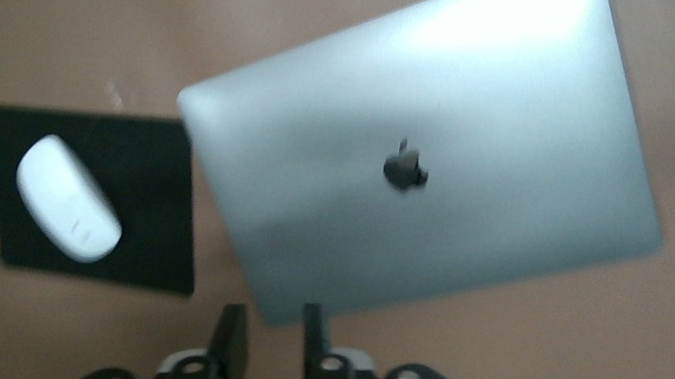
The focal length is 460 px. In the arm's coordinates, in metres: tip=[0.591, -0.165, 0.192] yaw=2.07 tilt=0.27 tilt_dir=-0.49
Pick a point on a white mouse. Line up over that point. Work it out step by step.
White mouse: at (66, 201)
Spot straight below the gripper: (346, 182)
Gap right in the image ~ -0.238 m
Gap up in the image ~ -0.023 m
Image right, in the arm's axes = (cos(yaw), sin(yaw)) = (cos(2.07), sin(2.07)) = (-0.479, 0.878)
Image up, in the arm's axes = (-sin(yaw), cos(yaw)) = (-0.878, -0.479)
Move = gap right * image right + gap up * image up = -0.238 * (-0.479, 0.878) + (-0.023) * (-0.878, -0.479) = (0.134, -0.198) m
Target = tip + move = (0.591, -0.165) + (0.134, -0.198) = (0.725, -0.363) m
Distance to move = sqrt(0.134**2 + (-0.198)**2) = 0.239 m
Lined up before the move (within 0.02 m)? 0.239 >= 0.02, so no
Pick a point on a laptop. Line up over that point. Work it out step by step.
Laptop: at (444, 147)
Spot straight below the gripper: (346, 182)
Gap right in the image ~ 0.070 m
Gap up in the image ~ 0.029 m
Image right, in the arm's axes = (cos(yaw), sin(yaw)) = (cos(2.07), sin(2.07)) = (-0.479, 0.878)
Image up, in the arm's axes = (-sin(yaw), cos(yaw)) = (-0.878, -0.479)
Move = gap right * image right + gap up * image up = 0.070 * (-0.479, 0.878) + 0.029 * (-0.878, -0.479) = (-0.059, 0.048) m
Target = tip + move = (0.591, -0.165) + (-0.059, 0.048) = (0.532, -0.117) m
Distance to move = sqrt((-0.059)**2 + 0.048**2) = 0.076 m
Lined up before the move (within 0.02 m)? 0.076 >= 0.02, so no
